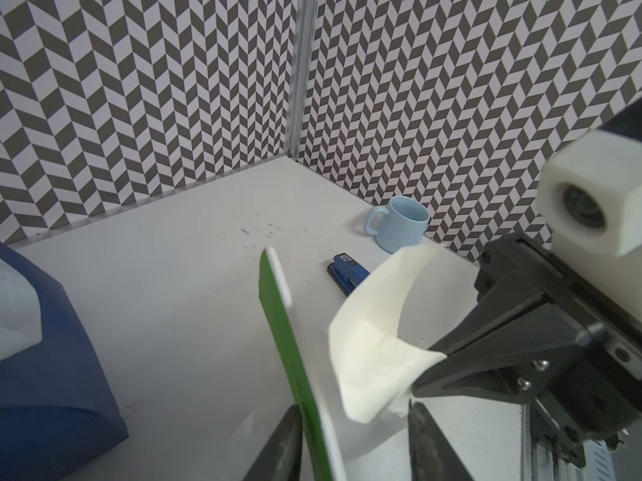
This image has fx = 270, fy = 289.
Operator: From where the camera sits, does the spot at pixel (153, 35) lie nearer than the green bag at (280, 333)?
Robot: no
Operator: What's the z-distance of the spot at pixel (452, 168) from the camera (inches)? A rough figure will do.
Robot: 24 inches
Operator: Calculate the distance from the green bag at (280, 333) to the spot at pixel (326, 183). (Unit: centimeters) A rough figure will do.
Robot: 65 centimeters
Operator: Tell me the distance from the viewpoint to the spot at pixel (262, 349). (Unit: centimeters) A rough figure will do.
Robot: 36 centimeters
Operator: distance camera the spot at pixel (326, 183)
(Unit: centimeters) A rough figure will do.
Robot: 73 centimeters
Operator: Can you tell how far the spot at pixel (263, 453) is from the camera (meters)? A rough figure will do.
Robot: 0.07 meters
